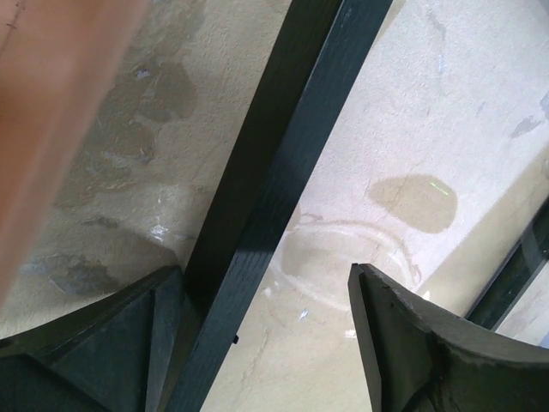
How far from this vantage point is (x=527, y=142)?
25.4 cm

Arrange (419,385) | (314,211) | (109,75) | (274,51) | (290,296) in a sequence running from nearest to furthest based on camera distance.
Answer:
(419,385) → (109,75) → (274,51) → (314,211) → (290,296)

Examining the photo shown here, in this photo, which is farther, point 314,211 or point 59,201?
point 314,211

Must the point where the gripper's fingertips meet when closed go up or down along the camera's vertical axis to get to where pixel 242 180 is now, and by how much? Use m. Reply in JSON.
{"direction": "up", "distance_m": 0.035}

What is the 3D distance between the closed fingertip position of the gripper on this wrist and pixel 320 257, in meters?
0.06

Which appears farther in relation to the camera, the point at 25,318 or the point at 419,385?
the point at 25,318

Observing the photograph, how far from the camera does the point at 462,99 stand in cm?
19.3

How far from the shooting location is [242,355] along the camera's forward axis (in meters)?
0.20

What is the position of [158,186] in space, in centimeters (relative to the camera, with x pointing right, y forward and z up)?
(-4.0, 12.9, 0.7)

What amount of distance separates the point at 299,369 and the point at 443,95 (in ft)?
0.62

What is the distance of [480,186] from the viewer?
0.25m

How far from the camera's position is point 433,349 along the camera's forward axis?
7.4 cm

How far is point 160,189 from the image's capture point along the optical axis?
13.0 centimetres

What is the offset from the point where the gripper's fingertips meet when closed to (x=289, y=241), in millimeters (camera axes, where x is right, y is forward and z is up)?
(10, 29, 9)

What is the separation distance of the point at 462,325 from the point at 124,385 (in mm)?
87

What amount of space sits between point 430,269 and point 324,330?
98 mm

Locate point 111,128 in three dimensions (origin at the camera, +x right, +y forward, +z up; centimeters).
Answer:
(-4.9, 11.2, 2.3)

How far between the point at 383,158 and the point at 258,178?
0.08 meters

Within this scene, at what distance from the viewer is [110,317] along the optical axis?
91mm

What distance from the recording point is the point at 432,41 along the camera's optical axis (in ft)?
0.53

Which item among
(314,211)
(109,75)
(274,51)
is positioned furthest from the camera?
(314,211)

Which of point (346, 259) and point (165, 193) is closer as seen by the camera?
point (165, 193)

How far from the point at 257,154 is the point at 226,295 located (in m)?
0.06

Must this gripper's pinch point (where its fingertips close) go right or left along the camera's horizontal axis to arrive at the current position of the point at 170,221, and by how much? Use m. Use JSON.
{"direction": "left", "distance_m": 0.036}

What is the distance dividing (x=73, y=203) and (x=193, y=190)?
0.128ft

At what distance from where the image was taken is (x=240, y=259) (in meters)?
0.14

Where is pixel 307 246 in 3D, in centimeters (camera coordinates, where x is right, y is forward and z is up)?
(1.7, 18.6, -2.1)
